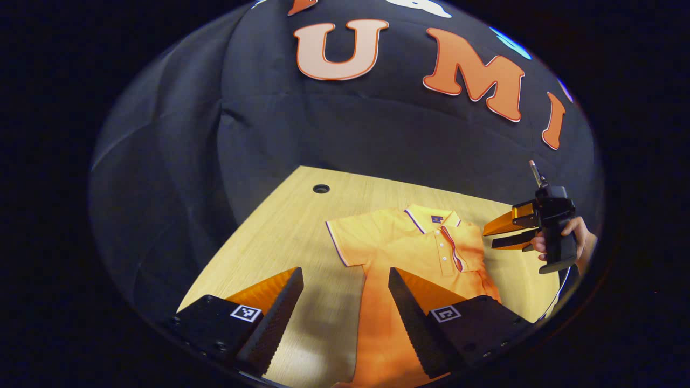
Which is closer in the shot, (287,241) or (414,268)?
(414,268)

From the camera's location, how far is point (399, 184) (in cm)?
63.2

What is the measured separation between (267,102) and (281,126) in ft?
0.416

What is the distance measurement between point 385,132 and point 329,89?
0.830 ft

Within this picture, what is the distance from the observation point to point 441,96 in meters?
0.377

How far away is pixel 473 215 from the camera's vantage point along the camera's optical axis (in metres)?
0.482

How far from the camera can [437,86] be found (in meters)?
0.356

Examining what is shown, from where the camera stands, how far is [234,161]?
0.557m

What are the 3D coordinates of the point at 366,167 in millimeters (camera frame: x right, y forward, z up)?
(83, 642, 128)

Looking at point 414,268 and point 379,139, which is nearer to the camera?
point 414,268

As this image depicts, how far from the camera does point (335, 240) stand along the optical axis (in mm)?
390

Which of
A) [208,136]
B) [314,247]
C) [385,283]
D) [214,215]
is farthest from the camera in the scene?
[214,215]

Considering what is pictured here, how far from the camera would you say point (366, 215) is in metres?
0.471

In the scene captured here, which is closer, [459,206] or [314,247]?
[314,247]

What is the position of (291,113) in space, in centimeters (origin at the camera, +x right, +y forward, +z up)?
(-19.9, 54.9, 35.3)

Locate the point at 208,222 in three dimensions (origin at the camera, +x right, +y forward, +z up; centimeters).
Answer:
(-52.6, 50.7, -10.8)

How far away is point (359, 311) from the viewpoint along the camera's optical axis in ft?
0.791

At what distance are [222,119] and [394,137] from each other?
64.4 centimetres

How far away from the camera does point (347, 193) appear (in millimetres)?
561

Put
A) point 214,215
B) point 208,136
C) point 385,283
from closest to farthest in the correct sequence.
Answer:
point 385,283 → point 208,136 → point 214,215

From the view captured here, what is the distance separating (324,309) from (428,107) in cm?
63.9

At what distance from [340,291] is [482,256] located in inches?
14.39

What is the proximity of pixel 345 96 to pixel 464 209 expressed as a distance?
1.974 ft
